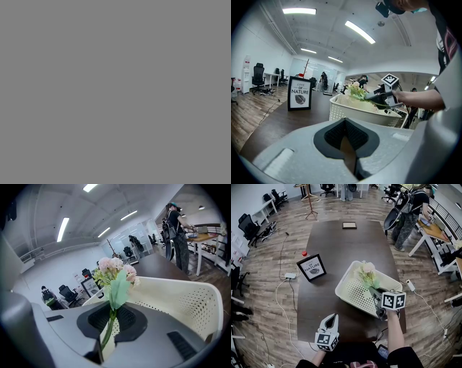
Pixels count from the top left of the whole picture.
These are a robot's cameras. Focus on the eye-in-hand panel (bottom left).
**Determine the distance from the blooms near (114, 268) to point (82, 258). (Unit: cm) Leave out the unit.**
446.8

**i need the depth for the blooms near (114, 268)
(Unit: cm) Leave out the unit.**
13.8

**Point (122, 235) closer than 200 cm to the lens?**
no

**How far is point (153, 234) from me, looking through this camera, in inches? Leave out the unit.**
124.8

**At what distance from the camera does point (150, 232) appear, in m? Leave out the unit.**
3.210

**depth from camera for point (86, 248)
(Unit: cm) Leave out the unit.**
416.3

